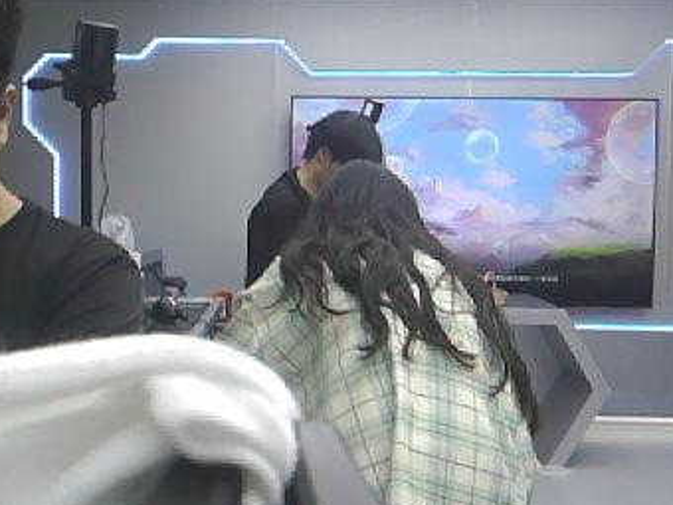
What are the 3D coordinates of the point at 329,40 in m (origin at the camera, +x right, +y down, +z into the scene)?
(-0.030, -0.903, 4.161)

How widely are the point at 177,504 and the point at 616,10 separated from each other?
172.01 inches

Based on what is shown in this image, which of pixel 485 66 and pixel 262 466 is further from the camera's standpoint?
pixel 485 66

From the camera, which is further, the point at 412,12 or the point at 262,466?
the point at 412,12

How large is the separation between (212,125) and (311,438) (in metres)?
4.130

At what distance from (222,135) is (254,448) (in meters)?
4.121

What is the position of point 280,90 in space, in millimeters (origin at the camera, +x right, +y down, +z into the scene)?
(-241, -694, 4156)

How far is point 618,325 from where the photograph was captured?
14.156ft

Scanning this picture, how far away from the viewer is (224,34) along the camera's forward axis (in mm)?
4163

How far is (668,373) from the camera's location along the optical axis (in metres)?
4.349

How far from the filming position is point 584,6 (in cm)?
417.4

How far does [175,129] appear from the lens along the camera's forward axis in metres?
4.174

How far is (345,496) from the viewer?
99mm

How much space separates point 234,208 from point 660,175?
1802 mm

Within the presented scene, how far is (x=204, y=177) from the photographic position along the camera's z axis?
13.690 feet

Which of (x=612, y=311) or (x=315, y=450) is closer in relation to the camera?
(x=315, y=450)

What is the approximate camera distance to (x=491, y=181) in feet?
13.659

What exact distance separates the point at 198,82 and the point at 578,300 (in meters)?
1.848

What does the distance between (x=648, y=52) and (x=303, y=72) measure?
142.4 centimetres

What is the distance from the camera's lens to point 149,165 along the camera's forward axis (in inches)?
164.57

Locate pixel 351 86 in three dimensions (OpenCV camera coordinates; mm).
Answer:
(62, -706, 4155)
